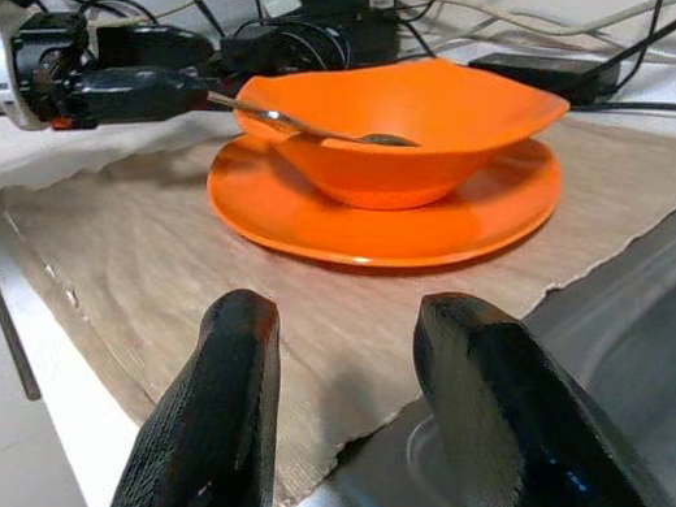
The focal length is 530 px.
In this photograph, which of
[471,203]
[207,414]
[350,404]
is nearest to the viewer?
[207,414]

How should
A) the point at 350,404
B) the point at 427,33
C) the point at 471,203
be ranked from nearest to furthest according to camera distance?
1. the point at 350,404
2. the point at 471,203
3. the point at 427,33

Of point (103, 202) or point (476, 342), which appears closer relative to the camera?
point (476, 342)

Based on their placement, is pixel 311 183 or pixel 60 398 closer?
pixel 60 398

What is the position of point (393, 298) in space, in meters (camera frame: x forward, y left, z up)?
(0.248, -0.025, -0.021)

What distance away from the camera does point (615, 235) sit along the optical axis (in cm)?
30.0

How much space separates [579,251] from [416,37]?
18.15 inches

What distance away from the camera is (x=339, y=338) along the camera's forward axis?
225 mm

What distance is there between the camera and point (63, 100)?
28.4 cm

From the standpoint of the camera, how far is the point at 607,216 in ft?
1.043

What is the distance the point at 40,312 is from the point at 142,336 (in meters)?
0.070

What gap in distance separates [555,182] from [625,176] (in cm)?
8.1

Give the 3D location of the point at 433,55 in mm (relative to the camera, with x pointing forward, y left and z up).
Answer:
(649, -115, 241)

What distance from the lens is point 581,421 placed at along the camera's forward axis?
0.209ft

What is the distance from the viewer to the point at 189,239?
0.304 meters

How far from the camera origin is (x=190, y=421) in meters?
0.062

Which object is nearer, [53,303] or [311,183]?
[53,303]

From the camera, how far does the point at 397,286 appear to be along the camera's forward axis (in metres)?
0.255

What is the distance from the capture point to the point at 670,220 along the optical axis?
322 mm

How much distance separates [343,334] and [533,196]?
0.156 metres

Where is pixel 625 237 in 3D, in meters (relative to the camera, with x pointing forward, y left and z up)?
(0.299, -0.160, 0.009)

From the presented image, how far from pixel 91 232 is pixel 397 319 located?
0.666 feet

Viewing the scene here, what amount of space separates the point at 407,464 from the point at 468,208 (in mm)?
177
